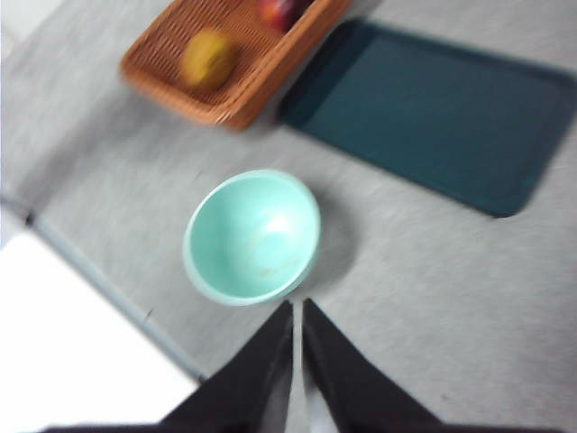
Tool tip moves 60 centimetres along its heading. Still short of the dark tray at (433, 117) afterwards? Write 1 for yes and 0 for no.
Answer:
0
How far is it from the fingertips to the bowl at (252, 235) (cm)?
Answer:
28.2 centimetres.
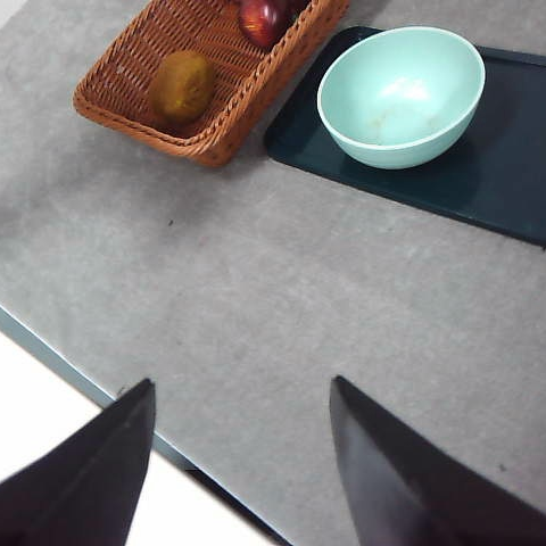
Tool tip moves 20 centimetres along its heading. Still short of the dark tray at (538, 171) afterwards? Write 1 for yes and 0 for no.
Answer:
1
